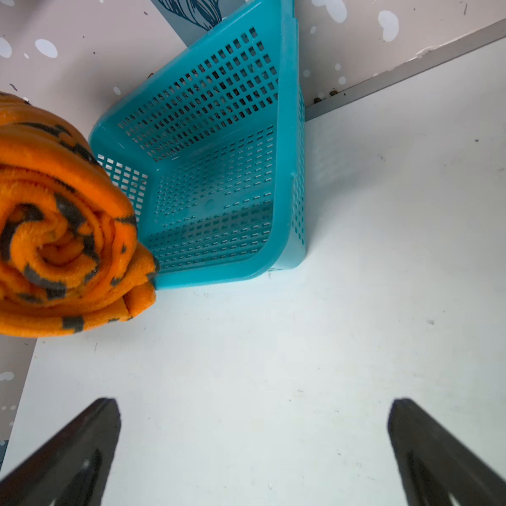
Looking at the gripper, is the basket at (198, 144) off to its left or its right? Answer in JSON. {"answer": "left"}
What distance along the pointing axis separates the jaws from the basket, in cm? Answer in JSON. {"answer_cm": 38.0}
